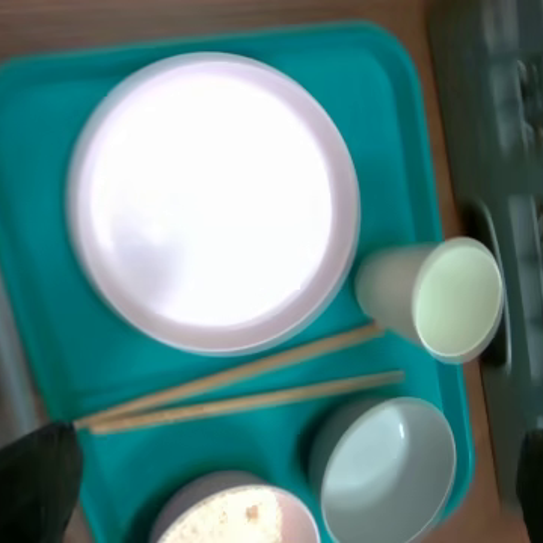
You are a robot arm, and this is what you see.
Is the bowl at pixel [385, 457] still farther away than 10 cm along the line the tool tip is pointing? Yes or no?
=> Yes.
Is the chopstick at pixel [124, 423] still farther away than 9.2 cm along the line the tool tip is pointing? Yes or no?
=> Yes.
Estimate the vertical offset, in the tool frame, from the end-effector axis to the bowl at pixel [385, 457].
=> 24.9 cm down.
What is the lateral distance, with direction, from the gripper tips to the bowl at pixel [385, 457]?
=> 7.1 cm right.
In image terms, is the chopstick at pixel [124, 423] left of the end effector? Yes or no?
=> Yes.
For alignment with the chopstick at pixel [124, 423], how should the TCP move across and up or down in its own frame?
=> 11.4 cm left / 15.4 cm down.
